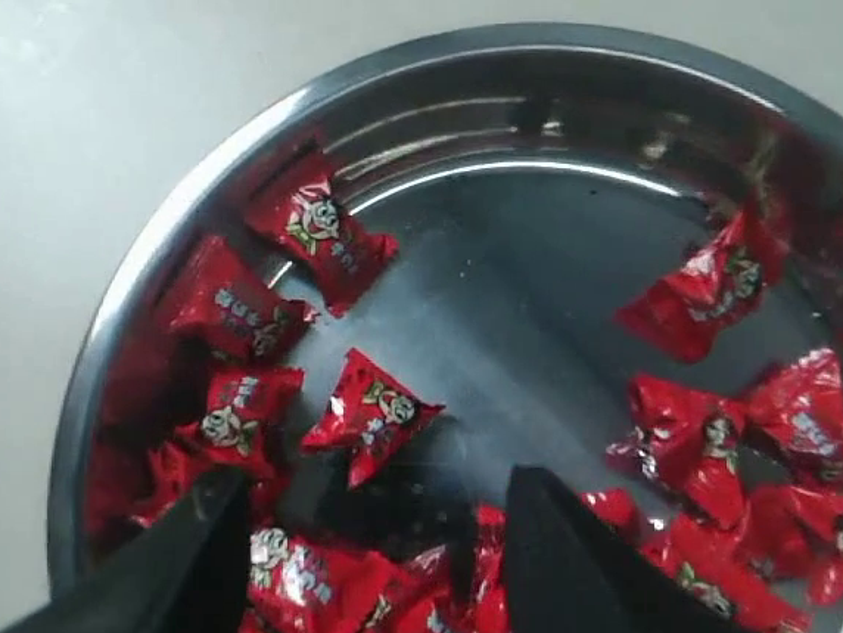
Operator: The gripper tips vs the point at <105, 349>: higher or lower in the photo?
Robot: Lower.
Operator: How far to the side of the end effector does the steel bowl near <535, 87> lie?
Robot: 4.3 centimeters to the right.
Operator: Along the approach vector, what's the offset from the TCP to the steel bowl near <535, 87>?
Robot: 10.6 centimeters.
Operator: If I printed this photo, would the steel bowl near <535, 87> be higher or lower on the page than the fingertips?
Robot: Higher.
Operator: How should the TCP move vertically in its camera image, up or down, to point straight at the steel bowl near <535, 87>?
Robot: Up.
